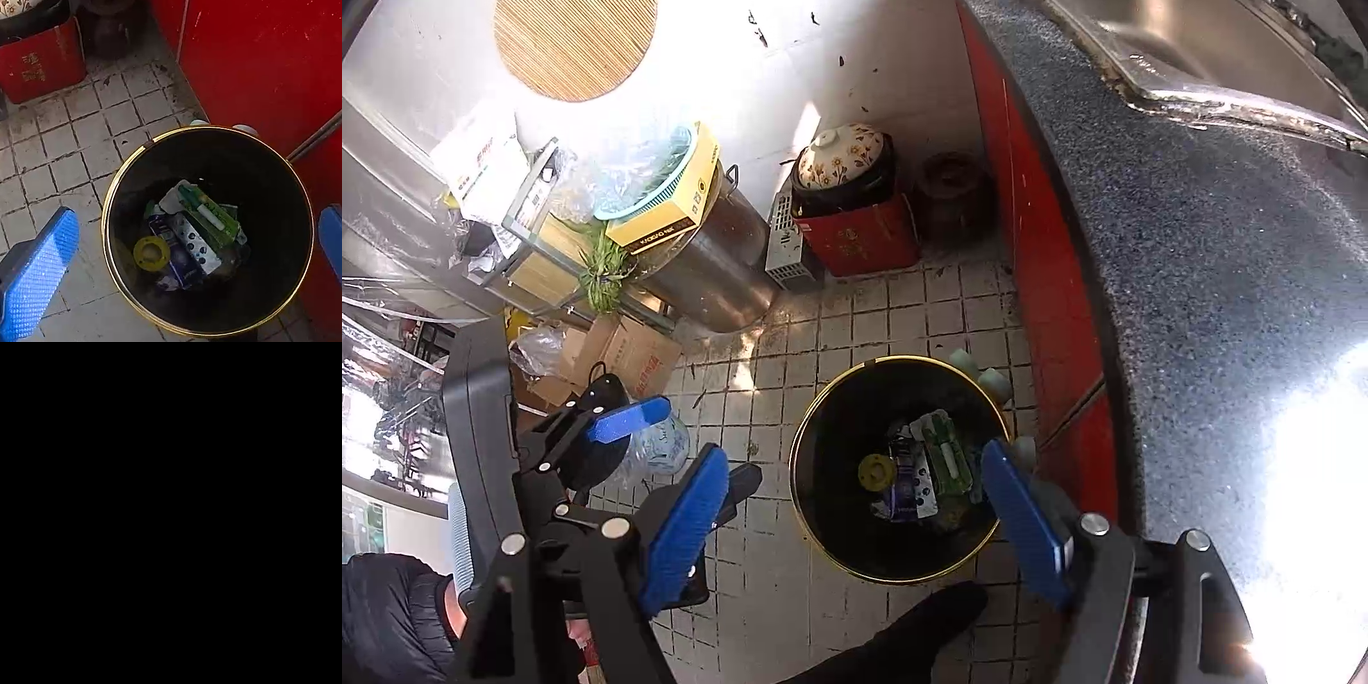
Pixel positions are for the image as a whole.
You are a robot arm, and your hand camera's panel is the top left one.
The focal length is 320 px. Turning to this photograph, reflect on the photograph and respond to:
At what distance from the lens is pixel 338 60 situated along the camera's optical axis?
304mm

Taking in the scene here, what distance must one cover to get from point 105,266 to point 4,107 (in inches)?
22.19

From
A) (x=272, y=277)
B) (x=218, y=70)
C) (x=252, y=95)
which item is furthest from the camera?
(x=218, y=70)

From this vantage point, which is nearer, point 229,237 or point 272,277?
point 272,277

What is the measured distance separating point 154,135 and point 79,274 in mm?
447

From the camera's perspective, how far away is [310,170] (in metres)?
0.45

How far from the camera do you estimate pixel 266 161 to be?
39.4cm

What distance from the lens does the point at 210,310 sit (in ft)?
1.41

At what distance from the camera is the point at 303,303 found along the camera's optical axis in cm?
71.1

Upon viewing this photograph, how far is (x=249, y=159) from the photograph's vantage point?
0.42 metres

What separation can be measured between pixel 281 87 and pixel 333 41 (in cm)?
14.1

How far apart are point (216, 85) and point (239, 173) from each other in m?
0.27

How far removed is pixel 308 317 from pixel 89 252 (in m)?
0.63

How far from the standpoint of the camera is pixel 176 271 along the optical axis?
51.0 cm

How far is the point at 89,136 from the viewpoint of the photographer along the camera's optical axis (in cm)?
90.5

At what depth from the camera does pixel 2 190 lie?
839mm

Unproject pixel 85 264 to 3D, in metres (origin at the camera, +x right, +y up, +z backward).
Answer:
(-0.227, -0.252, -0.802)

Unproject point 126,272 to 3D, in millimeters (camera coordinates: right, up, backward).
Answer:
(-55, -124, -371)

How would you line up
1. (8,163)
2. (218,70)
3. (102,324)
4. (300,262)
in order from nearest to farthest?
(300,262) → (218,70) → (102,324) → (8,163)

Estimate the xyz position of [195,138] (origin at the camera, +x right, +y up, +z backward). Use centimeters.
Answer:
(3.1, 4.0, -39.3)

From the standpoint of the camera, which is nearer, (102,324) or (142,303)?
(142,303)

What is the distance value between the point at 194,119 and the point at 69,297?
624mm

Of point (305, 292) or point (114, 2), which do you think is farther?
point (114, 2)
